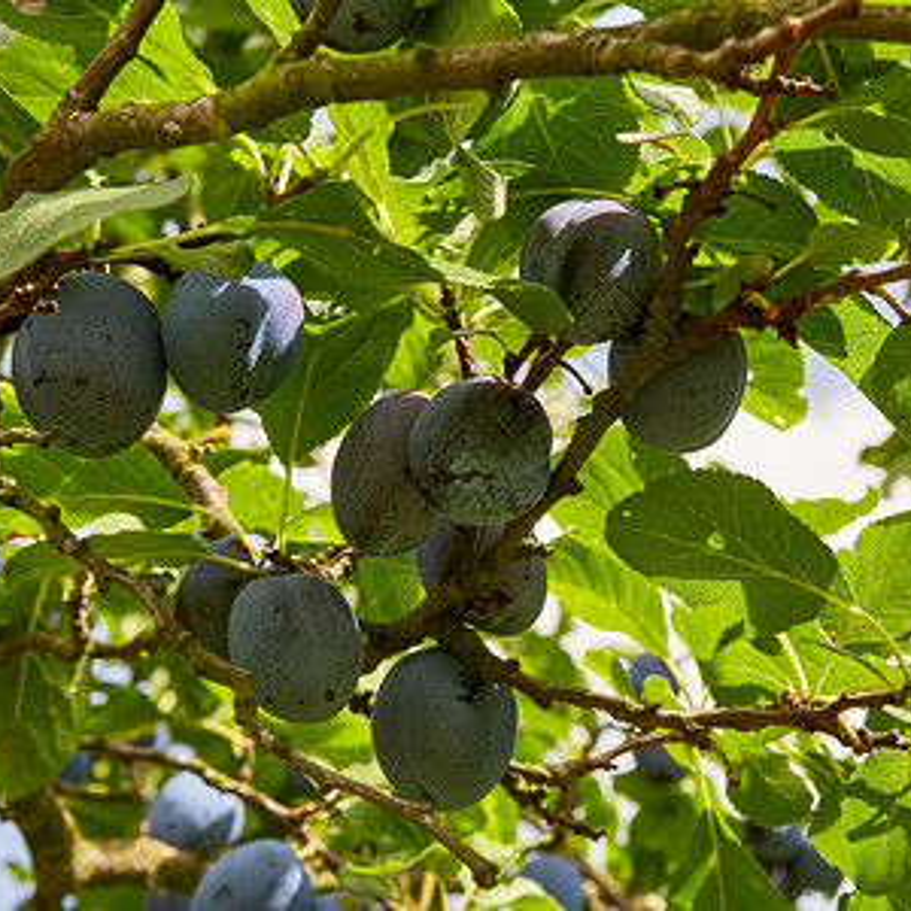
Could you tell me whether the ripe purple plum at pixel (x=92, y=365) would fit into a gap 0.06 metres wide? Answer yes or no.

yes

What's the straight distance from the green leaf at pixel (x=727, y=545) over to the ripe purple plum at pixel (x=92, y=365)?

My estimate is 0.169 metres.

